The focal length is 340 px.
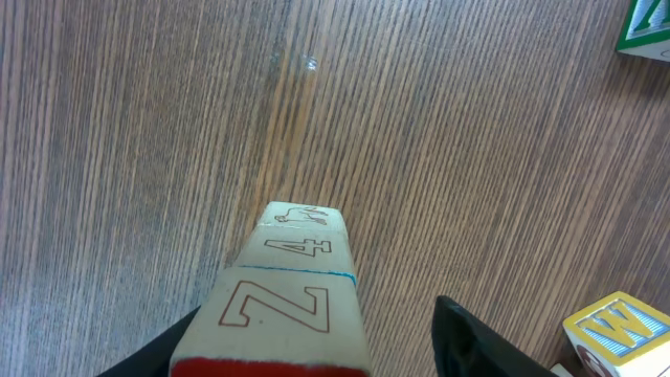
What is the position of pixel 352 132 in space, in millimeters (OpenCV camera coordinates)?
(8, -22, 133)

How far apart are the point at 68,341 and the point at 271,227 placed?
0.119 m

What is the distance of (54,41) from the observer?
0.122 meters

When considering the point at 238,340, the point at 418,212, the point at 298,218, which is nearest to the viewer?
the point at 238,340

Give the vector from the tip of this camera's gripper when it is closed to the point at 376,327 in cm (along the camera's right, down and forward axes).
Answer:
(2.0, 2.7, 5.6)

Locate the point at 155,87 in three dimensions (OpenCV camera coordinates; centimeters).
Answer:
(-6.6, -3.8, 12.7)

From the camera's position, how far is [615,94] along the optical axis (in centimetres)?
13.4

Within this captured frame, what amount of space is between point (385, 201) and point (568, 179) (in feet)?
0.254

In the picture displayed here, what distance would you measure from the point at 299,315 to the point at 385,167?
8.7 centimetres

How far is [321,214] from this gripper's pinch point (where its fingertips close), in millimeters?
41

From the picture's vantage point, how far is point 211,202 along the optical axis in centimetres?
13.7

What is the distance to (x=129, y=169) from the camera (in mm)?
133

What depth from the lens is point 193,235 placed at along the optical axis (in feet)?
0.456

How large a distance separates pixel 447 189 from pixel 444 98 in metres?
0.036

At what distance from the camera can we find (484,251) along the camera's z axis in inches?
5.75

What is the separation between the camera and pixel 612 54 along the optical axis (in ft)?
0.430

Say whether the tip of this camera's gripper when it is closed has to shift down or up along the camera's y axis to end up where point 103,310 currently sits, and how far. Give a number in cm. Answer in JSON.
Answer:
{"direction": "down", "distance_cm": 1.8}

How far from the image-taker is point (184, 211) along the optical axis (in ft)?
0.449

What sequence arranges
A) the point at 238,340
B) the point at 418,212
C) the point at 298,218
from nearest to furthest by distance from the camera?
the point at 238,340
the point at 298,218
the point at 418,212

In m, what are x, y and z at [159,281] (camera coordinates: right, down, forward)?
(-0.073, 0.039, 0.143)

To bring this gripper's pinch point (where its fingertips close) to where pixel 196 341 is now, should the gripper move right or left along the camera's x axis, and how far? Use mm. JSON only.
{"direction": "left", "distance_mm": 21}

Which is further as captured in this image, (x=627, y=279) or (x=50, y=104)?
(x=627, y=279)

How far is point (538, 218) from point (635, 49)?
71mm

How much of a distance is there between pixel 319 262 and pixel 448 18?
0.338 ft

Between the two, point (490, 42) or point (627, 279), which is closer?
point (490, 42)

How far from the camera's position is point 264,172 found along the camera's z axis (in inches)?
5.31
